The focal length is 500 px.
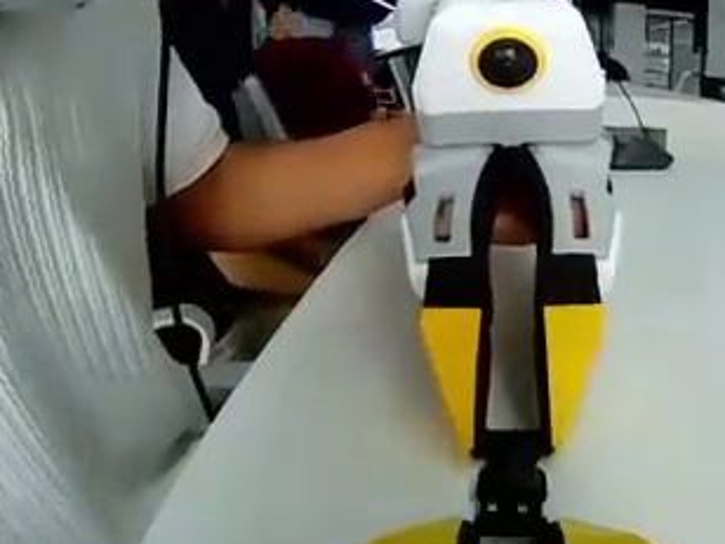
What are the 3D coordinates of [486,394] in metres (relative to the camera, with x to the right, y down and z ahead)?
(0.042, 0.043, 0.166)

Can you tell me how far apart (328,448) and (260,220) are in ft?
0.786

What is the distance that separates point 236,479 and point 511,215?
0.514ft

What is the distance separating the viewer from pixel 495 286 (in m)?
0.274

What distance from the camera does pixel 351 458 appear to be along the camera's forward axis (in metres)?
0.170

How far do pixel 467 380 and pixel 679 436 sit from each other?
0.259ft

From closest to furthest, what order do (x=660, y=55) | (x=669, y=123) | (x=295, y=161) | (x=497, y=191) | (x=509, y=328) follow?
(x=497, y=191) → (x=509, y=328) → (x=295, y=161) → (x=669, y=123) → (x=660, y=55)

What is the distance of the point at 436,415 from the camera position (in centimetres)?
18.3

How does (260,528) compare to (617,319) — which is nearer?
(260,528)

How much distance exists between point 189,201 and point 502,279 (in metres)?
0.249

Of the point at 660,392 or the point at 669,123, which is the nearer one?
the point at 660,392

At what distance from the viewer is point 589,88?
0.512ft

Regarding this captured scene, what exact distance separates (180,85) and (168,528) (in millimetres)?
307

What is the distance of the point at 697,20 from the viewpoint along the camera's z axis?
13.490ft

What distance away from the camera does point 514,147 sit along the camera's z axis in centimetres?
18.7

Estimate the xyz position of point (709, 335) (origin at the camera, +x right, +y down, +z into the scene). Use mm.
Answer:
(161, 29, 191)

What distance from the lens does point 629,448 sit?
0.470 feet

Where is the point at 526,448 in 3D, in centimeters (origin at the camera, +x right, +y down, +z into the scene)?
(5.1, 5.7, 14.7)

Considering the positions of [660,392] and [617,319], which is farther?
[617,319]

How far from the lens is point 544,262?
0.171 m

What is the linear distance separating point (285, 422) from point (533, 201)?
5.41 inches

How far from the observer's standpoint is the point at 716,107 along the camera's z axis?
158.2 cm

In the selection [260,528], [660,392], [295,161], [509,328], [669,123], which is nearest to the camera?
[260,528]
